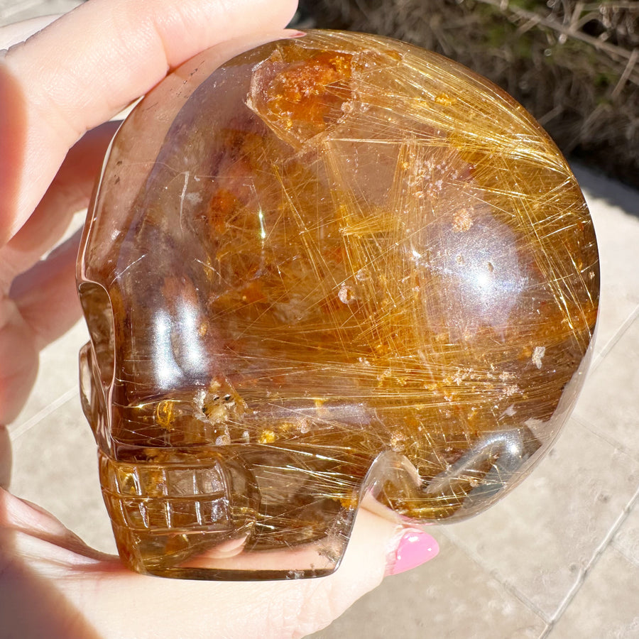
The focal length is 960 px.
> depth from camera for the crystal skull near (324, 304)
0.143m
